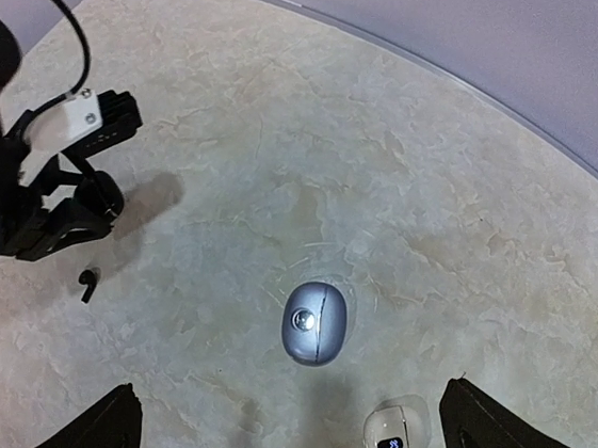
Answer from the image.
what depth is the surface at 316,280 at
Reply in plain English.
The surface at 316,280 sits about 11.6 in away.

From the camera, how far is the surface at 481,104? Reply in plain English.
About 13.5 in.

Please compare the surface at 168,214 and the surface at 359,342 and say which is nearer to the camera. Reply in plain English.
The surface at 359,342, I think.

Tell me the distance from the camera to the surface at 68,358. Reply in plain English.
11.2 in from the camera.

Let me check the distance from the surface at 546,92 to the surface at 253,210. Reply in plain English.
They're about 12.6 in apart.

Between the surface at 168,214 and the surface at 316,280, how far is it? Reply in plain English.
Around 5.9 in.

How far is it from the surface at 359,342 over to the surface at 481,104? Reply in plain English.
Looks like 10.8 in.

